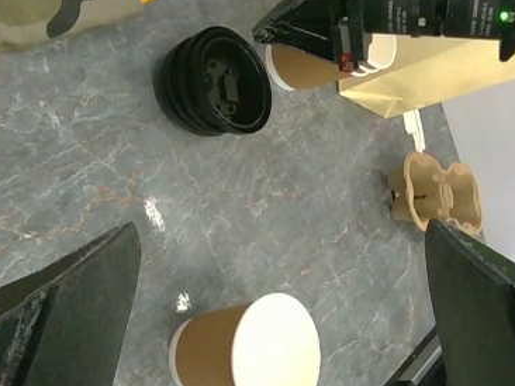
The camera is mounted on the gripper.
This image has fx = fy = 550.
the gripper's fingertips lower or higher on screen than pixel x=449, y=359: Higher
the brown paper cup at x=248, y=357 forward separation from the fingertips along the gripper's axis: 2 in
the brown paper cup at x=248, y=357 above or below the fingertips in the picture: Below
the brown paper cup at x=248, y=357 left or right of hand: Left
